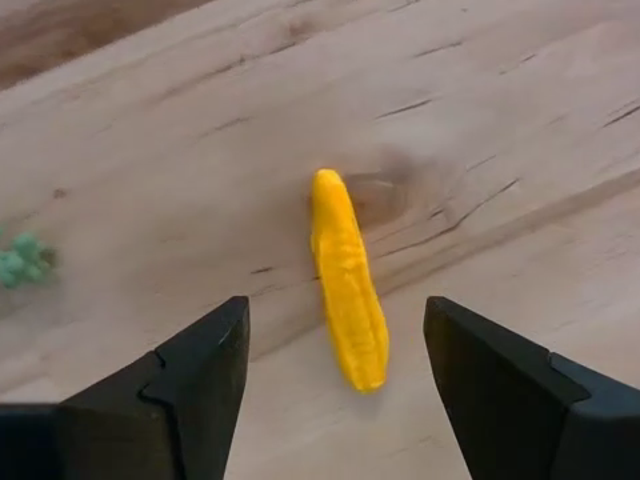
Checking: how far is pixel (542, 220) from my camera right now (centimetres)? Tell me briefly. That's 13.4 cm.
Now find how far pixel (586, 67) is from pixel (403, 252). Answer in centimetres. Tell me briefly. I get 7.5 cm.
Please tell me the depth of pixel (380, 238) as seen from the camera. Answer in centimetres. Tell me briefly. The camera is 13.0 cm from pixel (380, 238).
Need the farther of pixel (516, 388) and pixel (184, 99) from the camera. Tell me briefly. pixel (184, 99)
